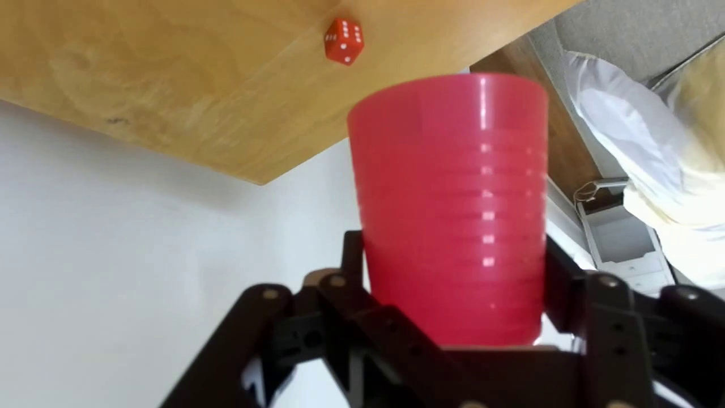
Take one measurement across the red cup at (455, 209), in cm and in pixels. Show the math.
True span ≈ 6.0 cm
Edge pixels: (359, 209), (544, 209)
Span in the image = 544 - 359 = 185 px
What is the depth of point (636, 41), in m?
0.90
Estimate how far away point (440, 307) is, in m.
0.13
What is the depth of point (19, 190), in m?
0.29
